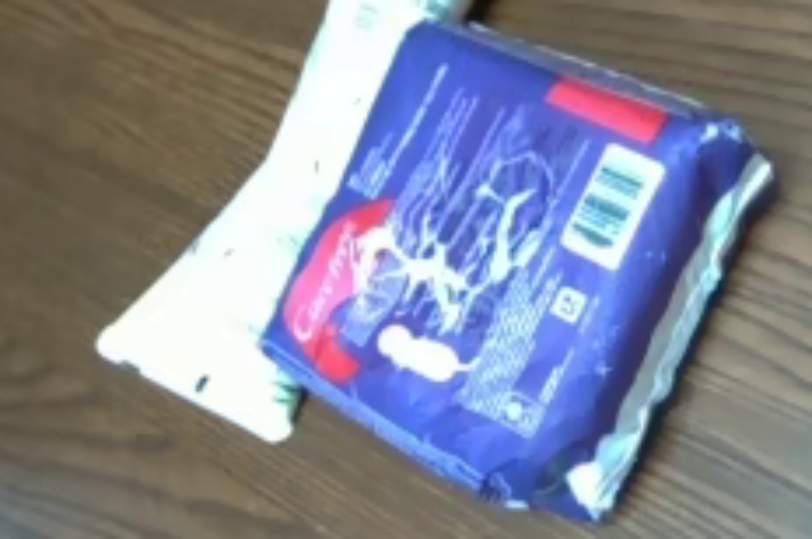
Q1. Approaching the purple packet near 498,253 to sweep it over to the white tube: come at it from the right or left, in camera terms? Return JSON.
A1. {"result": "right"}

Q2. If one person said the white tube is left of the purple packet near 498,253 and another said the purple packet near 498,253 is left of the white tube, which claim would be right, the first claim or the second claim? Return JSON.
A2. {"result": "the first claim"}

